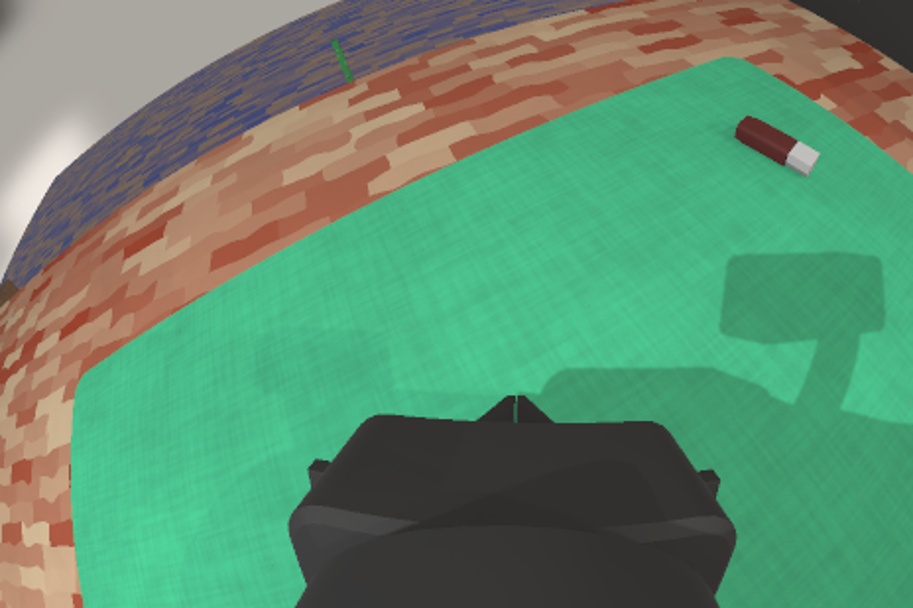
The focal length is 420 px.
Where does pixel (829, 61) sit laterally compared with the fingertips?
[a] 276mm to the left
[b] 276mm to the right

b

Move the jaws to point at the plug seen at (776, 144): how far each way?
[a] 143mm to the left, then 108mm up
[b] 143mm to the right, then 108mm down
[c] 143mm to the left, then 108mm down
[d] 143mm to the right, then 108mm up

d

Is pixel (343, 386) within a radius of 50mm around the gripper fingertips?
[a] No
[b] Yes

a

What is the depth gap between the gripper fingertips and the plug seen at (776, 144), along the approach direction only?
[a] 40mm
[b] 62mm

b

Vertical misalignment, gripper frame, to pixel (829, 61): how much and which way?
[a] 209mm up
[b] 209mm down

a

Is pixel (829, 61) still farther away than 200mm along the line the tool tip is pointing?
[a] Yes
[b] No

b

